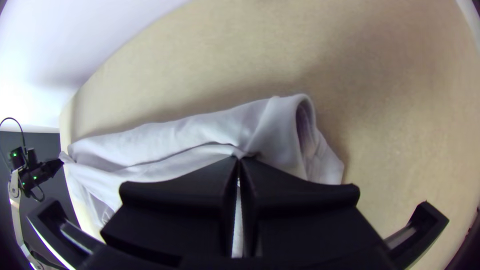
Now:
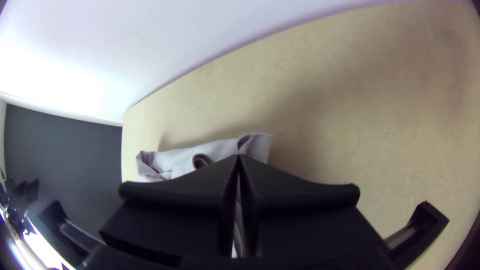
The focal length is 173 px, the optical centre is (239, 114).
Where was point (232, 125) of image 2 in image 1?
[109, 109]
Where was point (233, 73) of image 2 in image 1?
[111, 71]
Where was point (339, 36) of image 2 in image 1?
[162, 32]
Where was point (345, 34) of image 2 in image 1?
[166, 29]
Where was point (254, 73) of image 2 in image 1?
[119, 69]
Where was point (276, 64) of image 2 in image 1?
[129, 60]
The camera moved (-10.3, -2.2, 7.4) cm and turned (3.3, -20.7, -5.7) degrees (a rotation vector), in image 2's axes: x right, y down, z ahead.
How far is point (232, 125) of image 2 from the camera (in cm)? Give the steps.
Match in image 1: (109, 109)
Lens distortion: too large to triangulate
Depth: about 19.1 cm
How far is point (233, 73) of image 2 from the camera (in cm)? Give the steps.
Match in image 1: (111, 71)
Lens distortion: too large to triangulate
Depth: about 20.3 cm
